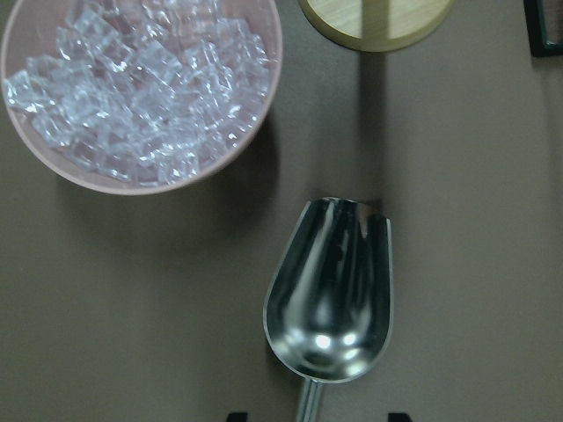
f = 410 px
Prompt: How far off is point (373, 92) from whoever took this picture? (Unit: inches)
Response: 14.5

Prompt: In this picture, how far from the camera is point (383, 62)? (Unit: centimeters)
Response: 37.0

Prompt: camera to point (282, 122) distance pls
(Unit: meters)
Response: 0.370

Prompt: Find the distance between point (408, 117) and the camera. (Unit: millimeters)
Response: 364

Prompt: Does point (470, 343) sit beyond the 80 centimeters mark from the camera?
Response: no

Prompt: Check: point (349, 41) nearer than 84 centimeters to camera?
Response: yes

